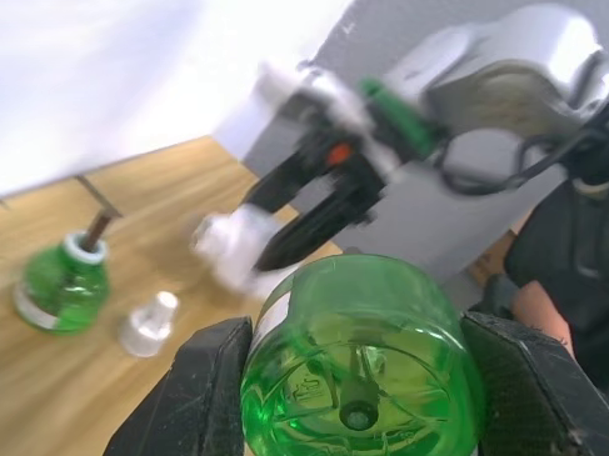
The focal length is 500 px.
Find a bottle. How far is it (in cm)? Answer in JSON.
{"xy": [358, 380], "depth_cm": 8.6}
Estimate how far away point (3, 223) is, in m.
0.293
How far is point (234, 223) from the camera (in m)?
0.329
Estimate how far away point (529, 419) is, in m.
0.069
